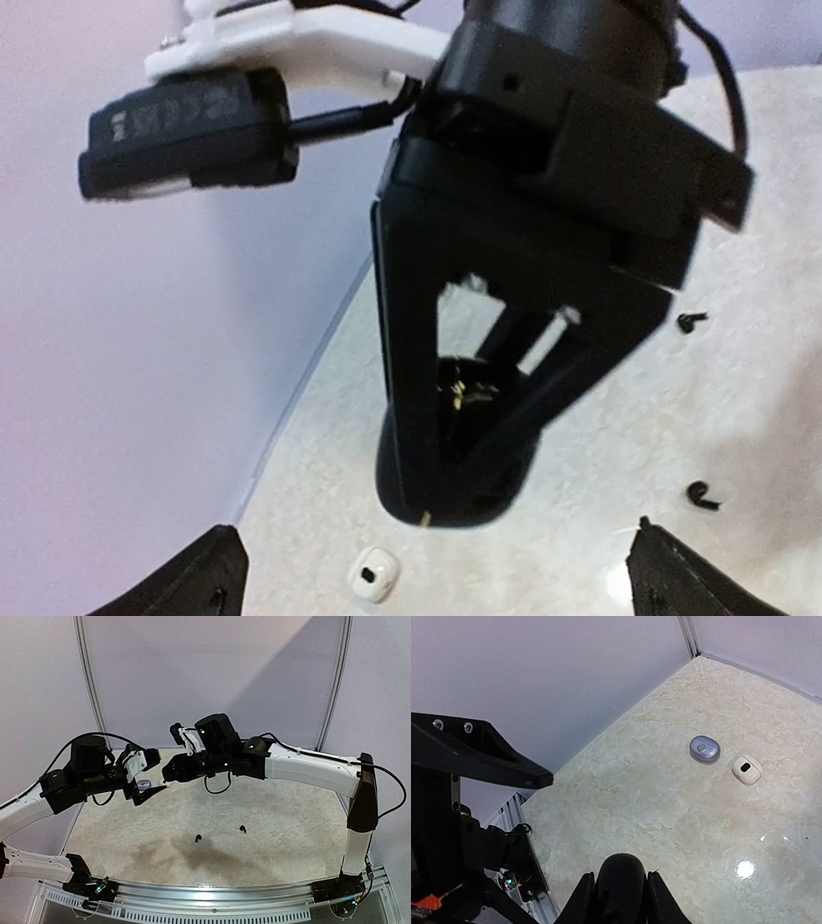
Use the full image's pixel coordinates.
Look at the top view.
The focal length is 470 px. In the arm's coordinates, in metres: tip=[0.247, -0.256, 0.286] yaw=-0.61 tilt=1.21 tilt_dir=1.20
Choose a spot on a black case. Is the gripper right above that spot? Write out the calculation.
Black case: at (452, 482)
Spot straight below the gripper: (641, 606)
Offset right in the image ≈ -0.002 m
Offset up in the image ≈ 0.023 m
Image right, in the arm's axes = (cos(yaw), sin(yaw)) = (cos(-0.61), sin(-0.61)) = (0.820, -0.573)
Image up, in the arm's axes = (-sin(yaw), cos(yaw)) = (0.573, 0.820)
Move = offset right × image right + offset up × image up = -0.002 × (0.820, -0.573) + 0.023 × (0.573, 0.820) = (0.012, 0.020) m
New position = tip + move = (0.247, -0.256) + (0.012, 0.020) = (0.259, -0.236) m
Length of the move = √(0.012² + 0.020²) = 0.023 m
Lined up (within 0.02 m)? 0.023 ≥ 0.02, so no
